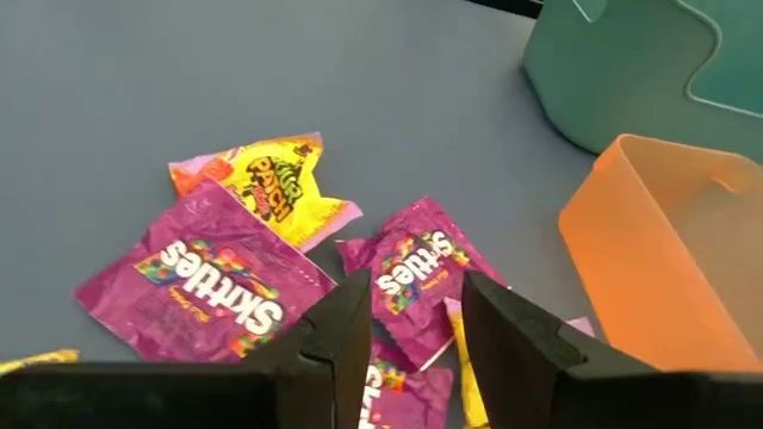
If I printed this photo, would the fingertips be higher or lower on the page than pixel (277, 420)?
Higher.

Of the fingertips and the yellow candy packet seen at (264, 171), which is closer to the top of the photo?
The yellow candy packet seen at (264, 171).

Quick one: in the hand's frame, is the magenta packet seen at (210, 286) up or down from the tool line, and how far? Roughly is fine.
Down by 0.03 m.

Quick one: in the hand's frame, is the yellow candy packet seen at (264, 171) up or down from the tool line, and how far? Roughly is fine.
Up by 0.01 m.

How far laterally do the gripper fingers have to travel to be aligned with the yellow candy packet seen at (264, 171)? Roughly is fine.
Left by 0.07 m.

